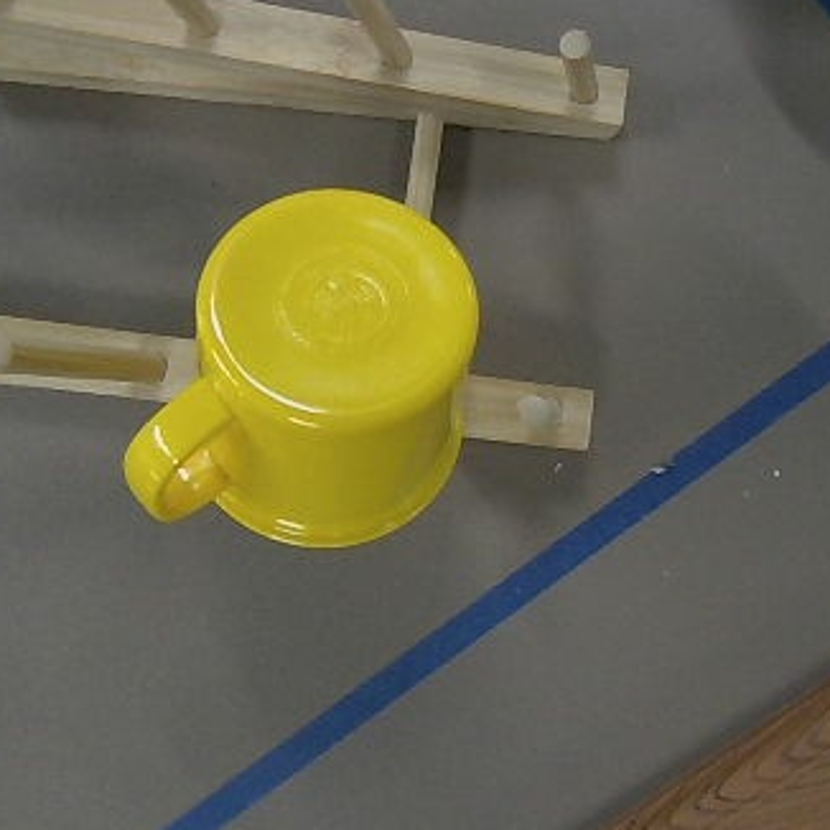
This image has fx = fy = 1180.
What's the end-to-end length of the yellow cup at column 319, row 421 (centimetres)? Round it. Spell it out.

Nine centimetres

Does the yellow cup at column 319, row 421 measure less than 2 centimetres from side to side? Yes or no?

No

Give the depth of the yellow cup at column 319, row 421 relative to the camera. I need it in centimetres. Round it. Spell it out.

Twenty-six centimetres

